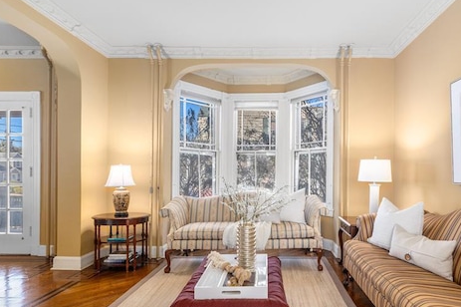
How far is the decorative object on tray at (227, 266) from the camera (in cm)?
230.9
